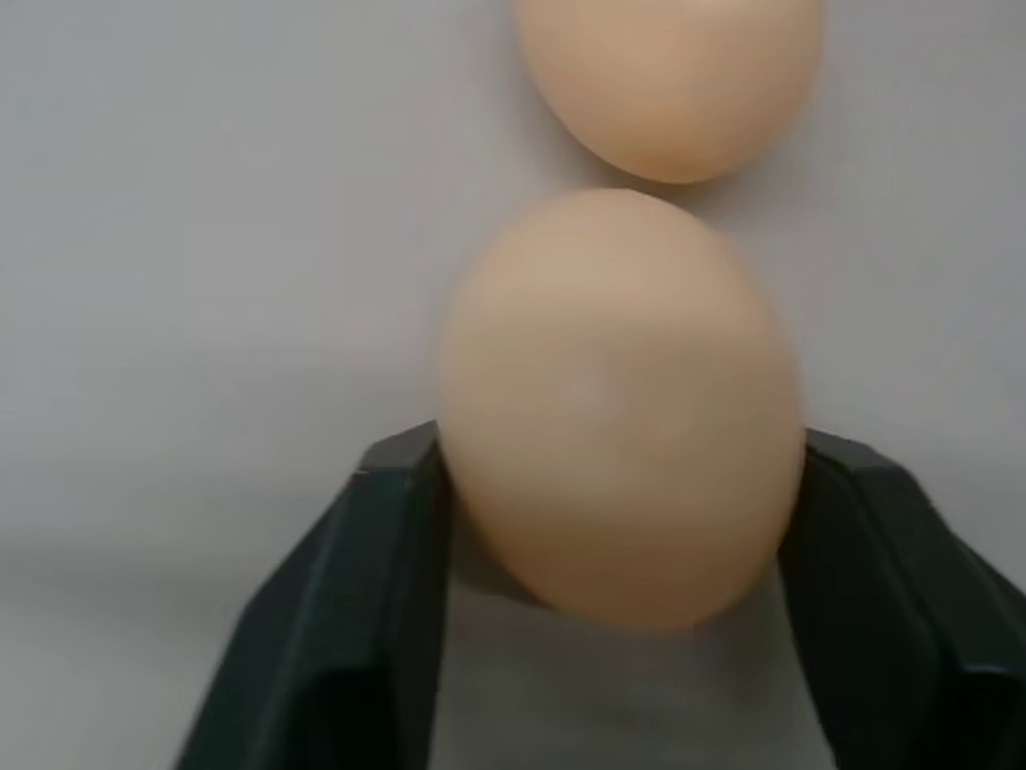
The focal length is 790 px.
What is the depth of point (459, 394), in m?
0.083
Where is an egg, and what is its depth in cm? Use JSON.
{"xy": [624, 434], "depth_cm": 7.4}
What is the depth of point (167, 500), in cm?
9.6
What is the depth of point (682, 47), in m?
0.090
